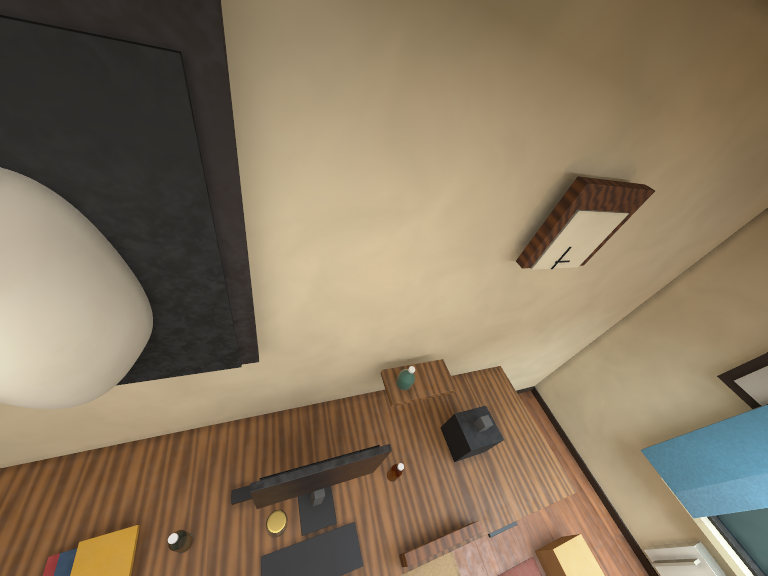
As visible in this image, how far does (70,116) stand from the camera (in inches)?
19.30

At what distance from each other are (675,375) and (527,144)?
2.50 metres

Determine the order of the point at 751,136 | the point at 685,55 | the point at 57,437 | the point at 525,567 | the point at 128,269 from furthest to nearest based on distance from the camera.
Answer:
the point at 525,567, the point at 57,437, the point at 751,136, the point at 685,55, the point at 128,269

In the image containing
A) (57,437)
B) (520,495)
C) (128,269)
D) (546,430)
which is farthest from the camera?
(546,430)

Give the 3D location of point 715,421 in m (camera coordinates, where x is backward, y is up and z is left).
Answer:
(-2.084, -0.942, -2.339)

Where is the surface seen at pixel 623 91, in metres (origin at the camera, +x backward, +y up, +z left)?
(-0.902, 0.600, -0.732)

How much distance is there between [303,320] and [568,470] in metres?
3.26

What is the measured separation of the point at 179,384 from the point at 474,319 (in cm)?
153.0

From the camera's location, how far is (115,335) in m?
0.67

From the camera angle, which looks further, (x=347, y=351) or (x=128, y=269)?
(x=347, y=351)

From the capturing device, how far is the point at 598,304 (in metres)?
2.16

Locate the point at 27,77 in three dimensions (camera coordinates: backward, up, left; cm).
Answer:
(-44.4, 31.7, 53.6)

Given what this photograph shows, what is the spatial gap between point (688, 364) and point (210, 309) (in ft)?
10.25

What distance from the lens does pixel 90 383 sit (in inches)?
26.54

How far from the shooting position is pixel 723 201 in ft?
5.23

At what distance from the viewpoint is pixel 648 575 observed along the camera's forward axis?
250.9cm

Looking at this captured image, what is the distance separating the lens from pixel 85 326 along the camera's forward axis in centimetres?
59.3

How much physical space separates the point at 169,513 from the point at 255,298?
1.24 metres

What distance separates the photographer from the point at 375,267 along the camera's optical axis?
3.772ft

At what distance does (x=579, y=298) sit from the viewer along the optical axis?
1976 mm

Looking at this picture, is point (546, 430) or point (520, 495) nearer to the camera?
point (520, 495)

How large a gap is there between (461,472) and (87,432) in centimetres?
200.7

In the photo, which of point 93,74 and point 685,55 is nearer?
point 93,74
